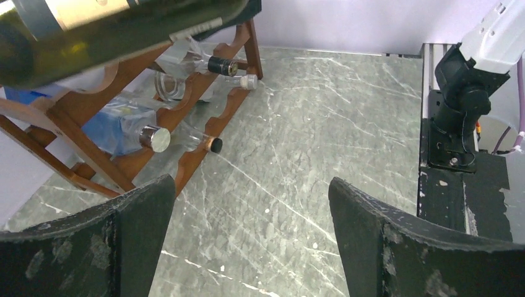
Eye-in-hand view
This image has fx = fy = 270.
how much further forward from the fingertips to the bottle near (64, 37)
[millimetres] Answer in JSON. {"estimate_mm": 105}
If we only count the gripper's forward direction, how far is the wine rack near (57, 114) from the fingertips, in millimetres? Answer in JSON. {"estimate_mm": 113}
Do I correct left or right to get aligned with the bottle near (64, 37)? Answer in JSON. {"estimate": "left"}
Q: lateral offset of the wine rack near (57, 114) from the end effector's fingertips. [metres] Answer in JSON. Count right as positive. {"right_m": -0.201}
